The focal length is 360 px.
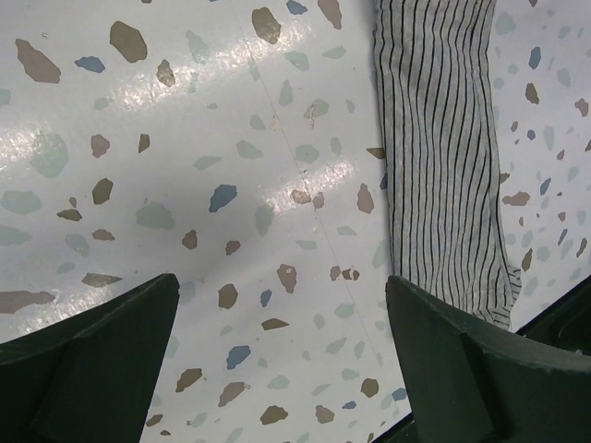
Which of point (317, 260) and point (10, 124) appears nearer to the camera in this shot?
point (10, 124)

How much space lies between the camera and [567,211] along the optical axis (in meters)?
0.32

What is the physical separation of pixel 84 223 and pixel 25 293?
45 mm

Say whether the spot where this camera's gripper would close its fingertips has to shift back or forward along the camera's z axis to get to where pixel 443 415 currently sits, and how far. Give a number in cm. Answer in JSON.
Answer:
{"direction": "back", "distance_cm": 5.7}

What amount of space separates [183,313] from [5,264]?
3.53 inches

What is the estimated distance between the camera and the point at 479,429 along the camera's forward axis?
74mm

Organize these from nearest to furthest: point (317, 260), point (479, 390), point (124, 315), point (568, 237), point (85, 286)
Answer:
1. point (479, 390)
2. point (124, 315)
3. point (85, 286)
4. point (317, 260)
5. point (568, 237)

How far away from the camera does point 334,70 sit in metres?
0.21

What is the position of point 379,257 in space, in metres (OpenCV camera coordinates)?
(0.055, 0.024, 0.254)

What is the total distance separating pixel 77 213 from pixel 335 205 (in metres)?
0.14

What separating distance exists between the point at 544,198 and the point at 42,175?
1.178 ft

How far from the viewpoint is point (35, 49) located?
6.30 inches

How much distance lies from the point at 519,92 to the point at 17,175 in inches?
12.84

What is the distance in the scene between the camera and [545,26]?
266 millimetres

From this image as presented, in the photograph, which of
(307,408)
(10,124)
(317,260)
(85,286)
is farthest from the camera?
(307,408)

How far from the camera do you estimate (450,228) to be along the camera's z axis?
27.3 cm

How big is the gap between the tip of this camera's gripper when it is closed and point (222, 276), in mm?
77

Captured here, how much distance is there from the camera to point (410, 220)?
0.26 metres

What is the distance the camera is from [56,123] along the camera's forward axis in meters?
0.17

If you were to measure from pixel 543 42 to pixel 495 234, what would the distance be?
0.15 metres

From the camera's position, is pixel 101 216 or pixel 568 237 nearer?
pixel 101 216

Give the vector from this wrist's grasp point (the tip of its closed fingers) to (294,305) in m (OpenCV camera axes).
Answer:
(0.003, 0.029, 0.089)

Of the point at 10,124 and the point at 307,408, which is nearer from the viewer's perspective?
the point at 10,124

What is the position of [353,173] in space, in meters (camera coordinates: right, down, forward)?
(0.033, -0.033, 0.233)

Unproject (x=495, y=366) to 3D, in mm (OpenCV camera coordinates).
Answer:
(37, 27, 68)

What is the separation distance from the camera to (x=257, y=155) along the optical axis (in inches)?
8.16

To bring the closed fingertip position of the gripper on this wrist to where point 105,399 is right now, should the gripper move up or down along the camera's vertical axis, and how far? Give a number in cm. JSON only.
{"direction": "down", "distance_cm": 2.1}
